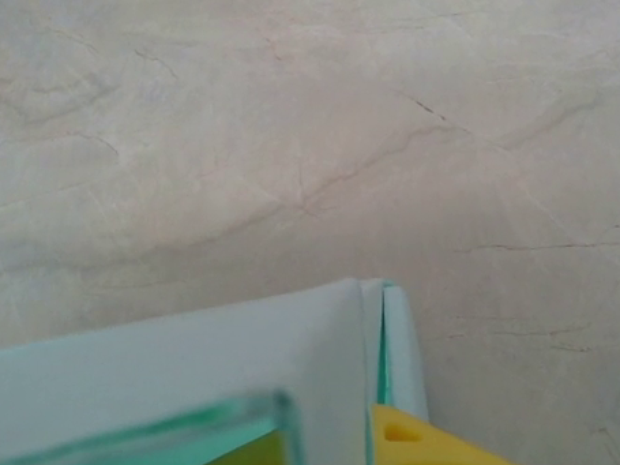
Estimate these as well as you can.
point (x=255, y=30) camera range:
11.9 in
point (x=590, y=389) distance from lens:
6.0 in
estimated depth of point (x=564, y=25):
8.9 in
